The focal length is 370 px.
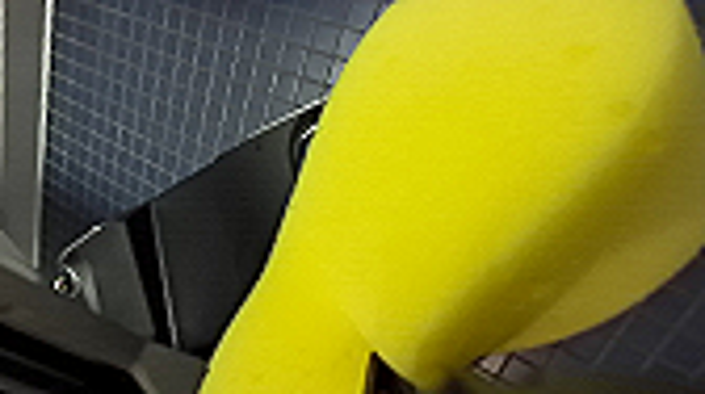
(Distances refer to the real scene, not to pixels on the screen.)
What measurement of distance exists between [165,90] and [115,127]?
209mm

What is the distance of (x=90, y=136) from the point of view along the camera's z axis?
974 mm

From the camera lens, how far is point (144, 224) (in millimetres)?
568

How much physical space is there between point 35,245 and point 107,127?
0.580 metres

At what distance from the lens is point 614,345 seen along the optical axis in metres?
0.532

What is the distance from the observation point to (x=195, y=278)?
0.526 meters

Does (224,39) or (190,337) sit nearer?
(190,337)

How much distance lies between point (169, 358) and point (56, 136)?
997mm

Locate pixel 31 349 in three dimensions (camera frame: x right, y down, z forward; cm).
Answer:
(-27.1, 13.1, 31.6)

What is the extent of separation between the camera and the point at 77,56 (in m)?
0.943

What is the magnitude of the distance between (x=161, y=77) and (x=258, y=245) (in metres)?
0.601

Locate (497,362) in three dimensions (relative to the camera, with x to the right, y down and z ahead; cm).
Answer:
(25.7, 27.0, 60.5)

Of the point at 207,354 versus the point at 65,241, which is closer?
the point at 207,354

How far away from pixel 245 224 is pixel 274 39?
1.354ft

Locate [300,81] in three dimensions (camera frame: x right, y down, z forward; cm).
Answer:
(-7.9, -22.1, 68.0)

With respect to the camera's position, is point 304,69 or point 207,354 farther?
point 304,69

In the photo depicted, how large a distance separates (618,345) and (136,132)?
1.048m

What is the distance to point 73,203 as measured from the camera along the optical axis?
41.76 inches

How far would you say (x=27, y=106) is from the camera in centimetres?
101.9

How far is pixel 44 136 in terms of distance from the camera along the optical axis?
1.070 metres

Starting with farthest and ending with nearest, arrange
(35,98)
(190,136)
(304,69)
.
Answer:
(35,98) → (190,136) → (304,69)

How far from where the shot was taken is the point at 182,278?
21.30 inches

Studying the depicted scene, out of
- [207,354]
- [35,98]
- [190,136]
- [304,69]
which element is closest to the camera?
[207,354]
